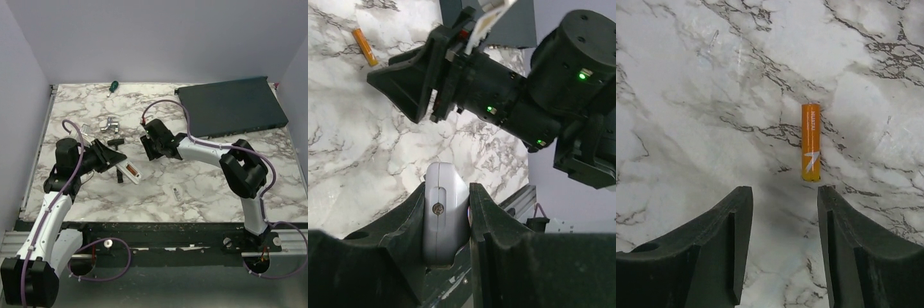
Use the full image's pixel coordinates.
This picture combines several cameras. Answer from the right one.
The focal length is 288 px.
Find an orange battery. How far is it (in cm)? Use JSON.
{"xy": [810, 152], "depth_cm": 15.9}
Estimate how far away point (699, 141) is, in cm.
17.1
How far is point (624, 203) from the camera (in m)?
0.179
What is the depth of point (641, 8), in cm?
16.0
